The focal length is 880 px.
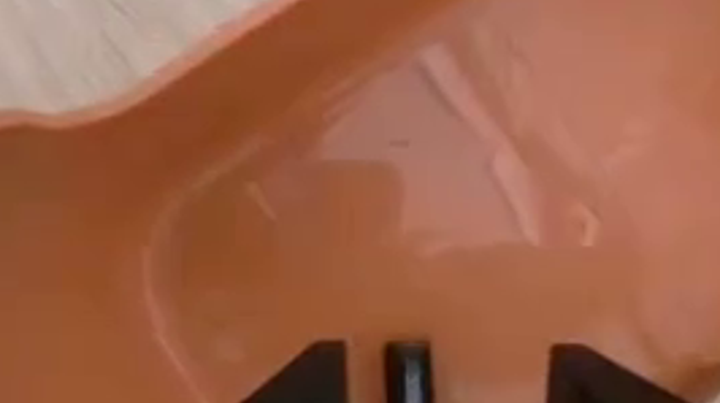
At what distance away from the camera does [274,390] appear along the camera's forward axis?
8.8 cm

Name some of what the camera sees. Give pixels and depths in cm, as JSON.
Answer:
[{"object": "orange tray", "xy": [44, 215], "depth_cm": 14.5}]

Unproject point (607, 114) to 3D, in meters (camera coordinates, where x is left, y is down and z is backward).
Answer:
(-0.054, -0.019, -0.190)

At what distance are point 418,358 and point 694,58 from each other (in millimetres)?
89

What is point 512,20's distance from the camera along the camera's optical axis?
0.625 feet

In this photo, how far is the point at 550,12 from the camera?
7.51 inches

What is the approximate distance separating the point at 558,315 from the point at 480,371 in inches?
0.83

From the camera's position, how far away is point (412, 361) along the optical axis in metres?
0.183

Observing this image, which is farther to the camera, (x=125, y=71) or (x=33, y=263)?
(x=125, y=71)

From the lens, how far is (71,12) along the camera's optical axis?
0.187 meters

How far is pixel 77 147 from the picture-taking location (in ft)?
0.456

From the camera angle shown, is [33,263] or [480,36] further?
[480,36]

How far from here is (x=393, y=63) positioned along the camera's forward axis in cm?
19.0

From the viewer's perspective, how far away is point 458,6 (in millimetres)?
190

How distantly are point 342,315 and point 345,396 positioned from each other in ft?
0.318

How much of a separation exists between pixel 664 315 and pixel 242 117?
0.330 feet

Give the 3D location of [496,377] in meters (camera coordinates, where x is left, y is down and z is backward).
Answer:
(-0.030, 0.038, -0.189)
